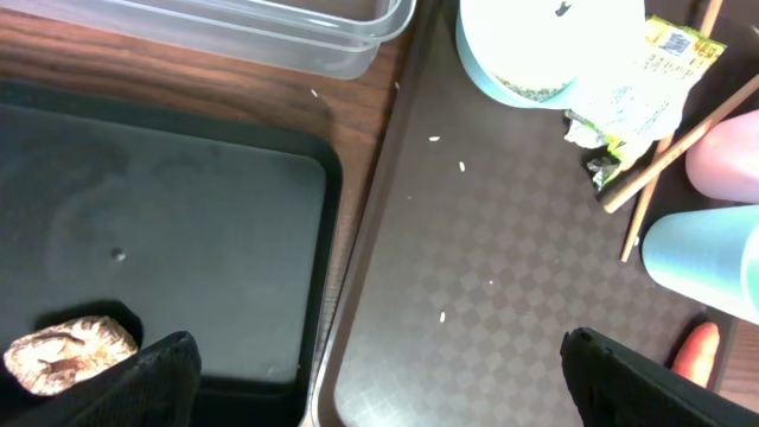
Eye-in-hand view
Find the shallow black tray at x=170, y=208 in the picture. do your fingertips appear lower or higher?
lower
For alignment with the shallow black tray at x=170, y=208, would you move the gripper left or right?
left
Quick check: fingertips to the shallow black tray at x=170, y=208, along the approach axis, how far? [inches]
6in
